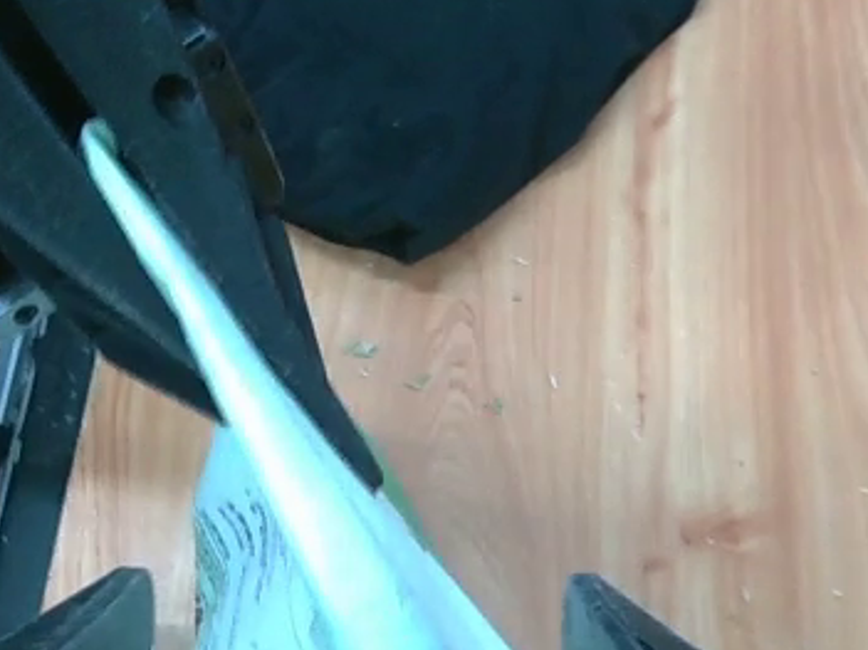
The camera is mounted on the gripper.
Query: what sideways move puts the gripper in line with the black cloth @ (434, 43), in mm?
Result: From here, 24 mm right.
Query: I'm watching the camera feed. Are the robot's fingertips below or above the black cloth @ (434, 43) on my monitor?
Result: In the photo, the robot's fingertips are below the black cloth @ (434, 43).
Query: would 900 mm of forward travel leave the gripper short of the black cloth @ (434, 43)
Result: no
